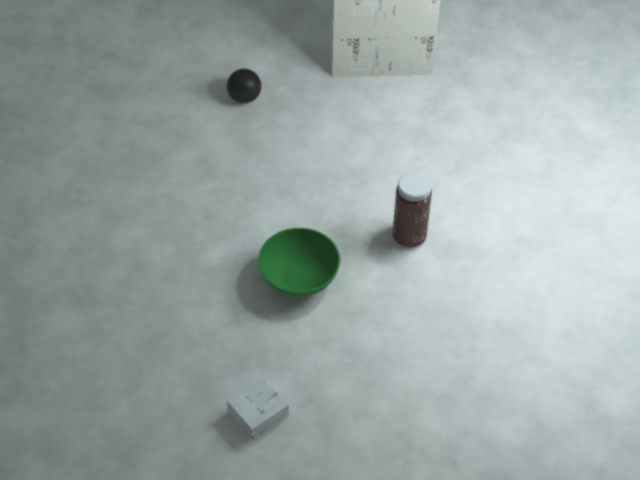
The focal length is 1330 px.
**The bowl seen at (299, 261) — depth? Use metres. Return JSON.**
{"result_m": 2.30}

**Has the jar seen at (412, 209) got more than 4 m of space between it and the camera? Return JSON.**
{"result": false}

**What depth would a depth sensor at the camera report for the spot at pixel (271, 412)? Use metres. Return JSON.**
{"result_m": 2.08}

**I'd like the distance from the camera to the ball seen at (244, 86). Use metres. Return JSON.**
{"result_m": 2.49}

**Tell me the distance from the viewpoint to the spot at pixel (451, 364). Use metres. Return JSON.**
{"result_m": 2.17}

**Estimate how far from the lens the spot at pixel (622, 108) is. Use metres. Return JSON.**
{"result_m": 2.54}

